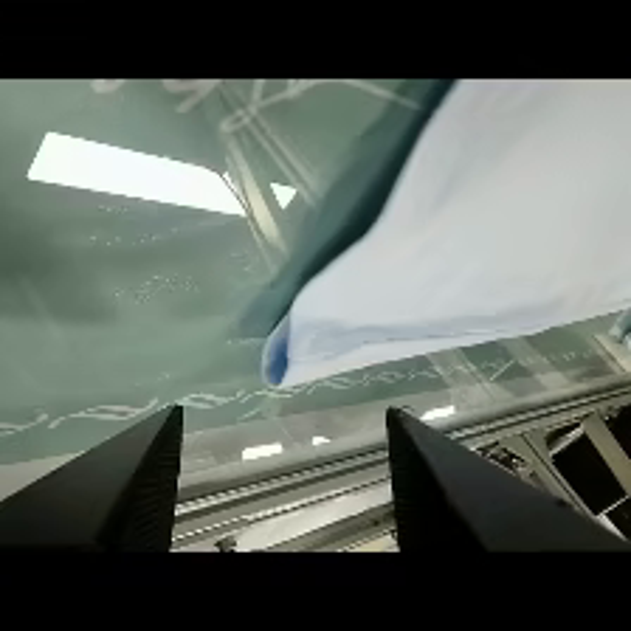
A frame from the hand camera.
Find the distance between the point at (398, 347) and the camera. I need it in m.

0.274 m

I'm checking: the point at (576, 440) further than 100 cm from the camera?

no

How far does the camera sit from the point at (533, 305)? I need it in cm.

31.9 cm

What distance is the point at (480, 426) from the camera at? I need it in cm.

46.1 cm

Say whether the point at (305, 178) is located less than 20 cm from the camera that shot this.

yes

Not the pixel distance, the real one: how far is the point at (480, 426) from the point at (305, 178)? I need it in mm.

338 mm

